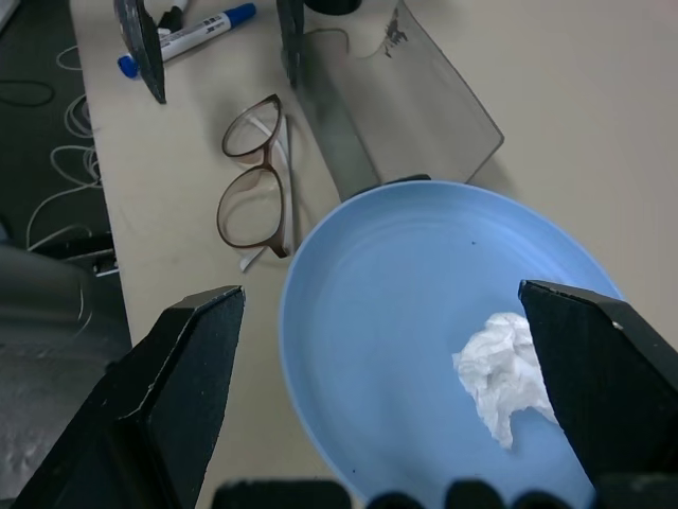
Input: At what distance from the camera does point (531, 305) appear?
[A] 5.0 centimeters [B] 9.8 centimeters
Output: B
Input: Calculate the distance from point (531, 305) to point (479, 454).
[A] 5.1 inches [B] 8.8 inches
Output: A
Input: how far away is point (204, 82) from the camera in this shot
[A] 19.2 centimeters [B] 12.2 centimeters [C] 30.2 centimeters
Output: C
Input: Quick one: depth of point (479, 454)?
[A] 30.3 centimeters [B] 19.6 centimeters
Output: B
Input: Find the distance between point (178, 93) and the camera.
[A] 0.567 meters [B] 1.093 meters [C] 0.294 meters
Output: C
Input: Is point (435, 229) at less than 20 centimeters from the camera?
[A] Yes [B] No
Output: B
